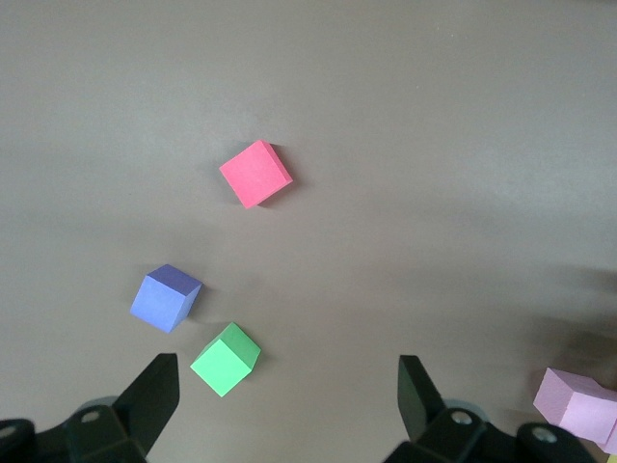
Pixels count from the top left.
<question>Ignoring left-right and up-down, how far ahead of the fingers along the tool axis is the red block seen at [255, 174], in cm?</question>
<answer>About 29.5 cm.</answer>
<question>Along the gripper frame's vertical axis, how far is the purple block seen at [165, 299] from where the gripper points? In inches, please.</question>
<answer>It's 1.9 in down in the gripper's frame.</answer>
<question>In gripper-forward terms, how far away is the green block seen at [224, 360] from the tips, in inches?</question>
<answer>12.4 in ahead.</answer>
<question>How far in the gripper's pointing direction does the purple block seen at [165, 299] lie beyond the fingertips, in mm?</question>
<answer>Around 315 mm to go.</answer>
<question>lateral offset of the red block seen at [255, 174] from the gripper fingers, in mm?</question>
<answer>My estimate is 57 mm to the left.</answer>
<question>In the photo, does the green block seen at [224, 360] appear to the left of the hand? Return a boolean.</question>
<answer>true</answer>
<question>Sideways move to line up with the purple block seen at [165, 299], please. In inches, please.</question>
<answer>From here, 7.1 in to the left.</answer>
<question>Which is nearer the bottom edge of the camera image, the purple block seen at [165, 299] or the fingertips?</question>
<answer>The fingertips are nearer the bottom of the camera image than the purple block seen at [165, 299].</answer>
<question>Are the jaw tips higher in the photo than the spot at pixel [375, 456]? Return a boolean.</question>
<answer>True.</answer>
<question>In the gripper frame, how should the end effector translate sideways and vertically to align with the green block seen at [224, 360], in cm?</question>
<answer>You'd move 10.5 cm to the left and 13.0 cm down.</answer>
